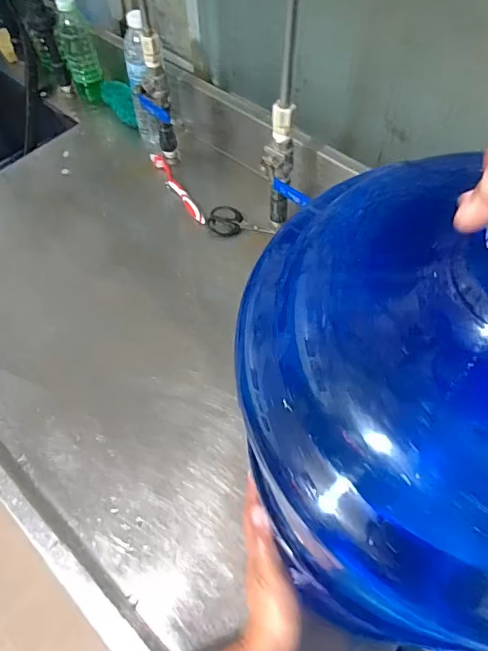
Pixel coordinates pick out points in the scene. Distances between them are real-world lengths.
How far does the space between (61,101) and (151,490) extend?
0.798 meters

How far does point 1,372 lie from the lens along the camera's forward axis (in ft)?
2.095

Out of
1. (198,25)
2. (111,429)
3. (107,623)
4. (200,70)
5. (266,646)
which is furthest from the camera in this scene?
(200,70)

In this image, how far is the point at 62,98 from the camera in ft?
3.085

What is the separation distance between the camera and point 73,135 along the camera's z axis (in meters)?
0.917

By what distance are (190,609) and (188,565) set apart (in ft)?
0.134

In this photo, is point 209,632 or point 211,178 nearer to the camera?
point 209,632

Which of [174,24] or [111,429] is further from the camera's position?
[174,24]

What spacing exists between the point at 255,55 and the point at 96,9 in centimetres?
37.7

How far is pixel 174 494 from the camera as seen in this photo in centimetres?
55.6

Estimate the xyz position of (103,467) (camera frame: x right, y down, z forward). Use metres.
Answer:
(-0.168, 0.169, 0.564)

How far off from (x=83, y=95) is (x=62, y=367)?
1.913ft

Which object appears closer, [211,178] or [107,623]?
[107,623]

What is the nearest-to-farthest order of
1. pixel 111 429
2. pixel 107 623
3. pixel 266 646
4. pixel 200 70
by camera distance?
pixel 266 646
pixel 107 623
pixel 111 429
pixel 200 70

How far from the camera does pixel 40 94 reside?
3.139 ft

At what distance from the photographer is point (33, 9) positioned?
33.87 inches

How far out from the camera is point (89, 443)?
1.919ft

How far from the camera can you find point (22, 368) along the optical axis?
2.121 feet

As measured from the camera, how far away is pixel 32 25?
0.886m

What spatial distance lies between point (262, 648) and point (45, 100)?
3.359 ft

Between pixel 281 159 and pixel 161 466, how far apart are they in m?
0.422

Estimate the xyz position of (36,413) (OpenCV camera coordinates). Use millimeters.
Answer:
(-266, 113, 604)

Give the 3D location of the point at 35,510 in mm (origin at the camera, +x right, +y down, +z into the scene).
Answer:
(-232, 206, 526)
